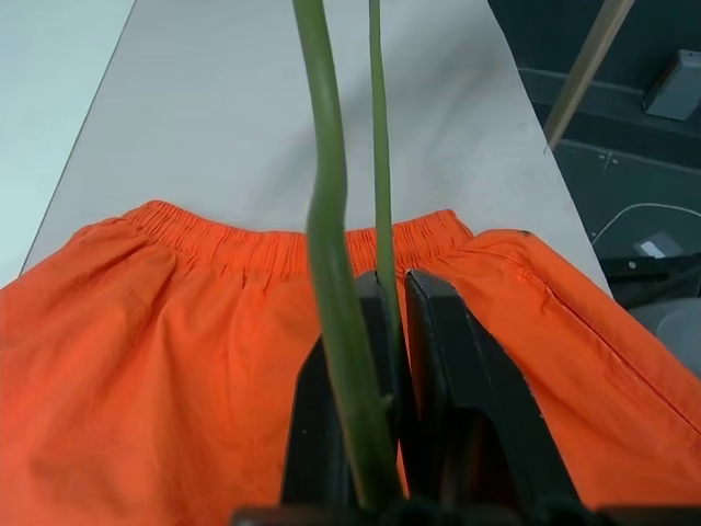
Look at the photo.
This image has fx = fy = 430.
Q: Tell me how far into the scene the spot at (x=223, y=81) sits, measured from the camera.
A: The distance between the camera and the spot at (x=223, y=81) comes out to 38.3cm.
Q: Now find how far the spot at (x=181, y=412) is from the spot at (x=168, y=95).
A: The estimated distance from the spot at (x=181, y=412) to the spot at (x=168, y=95) is 28.4cm.
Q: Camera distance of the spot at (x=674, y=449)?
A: Along the camera's viewing axis, the spot at (x=674, y=449) is 19.5cm out.
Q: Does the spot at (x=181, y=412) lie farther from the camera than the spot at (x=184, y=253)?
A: No.
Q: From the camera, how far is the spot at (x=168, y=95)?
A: The spot at (x=168, y=95) appears at a camera distance of 37.2cm.
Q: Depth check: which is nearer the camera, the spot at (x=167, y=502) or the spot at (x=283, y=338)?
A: In the comparison between the spot at (x=167, y=502) and the spot at (x=283, y=338), the closer to the camera is the spot at (x=167, y=502).
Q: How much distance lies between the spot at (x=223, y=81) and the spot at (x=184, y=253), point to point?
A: The spot at (x=184, y=253) lies at a distance from the spot at (x=223, y=81) of about 19.8cm.
